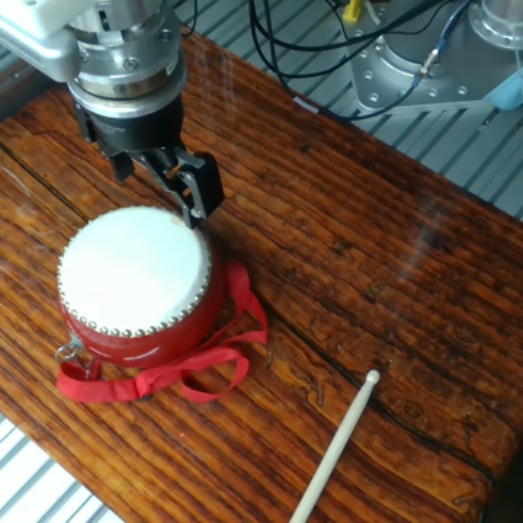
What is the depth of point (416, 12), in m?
0.922
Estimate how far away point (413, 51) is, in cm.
97.7
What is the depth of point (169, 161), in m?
0.553
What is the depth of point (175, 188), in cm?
57.9
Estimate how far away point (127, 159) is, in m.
0.647
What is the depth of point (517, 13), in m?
0.789
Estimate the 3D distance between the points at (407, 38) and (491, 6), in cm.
17.4
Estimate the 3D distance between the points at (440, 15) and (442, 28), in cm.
1.7
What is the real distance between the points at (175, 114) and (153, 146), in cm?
3.1
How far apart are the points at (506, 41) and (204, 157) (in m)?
0.478
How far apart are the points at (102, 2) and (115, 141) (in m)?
0.128
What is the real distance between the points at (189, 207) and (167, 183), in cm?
2.9
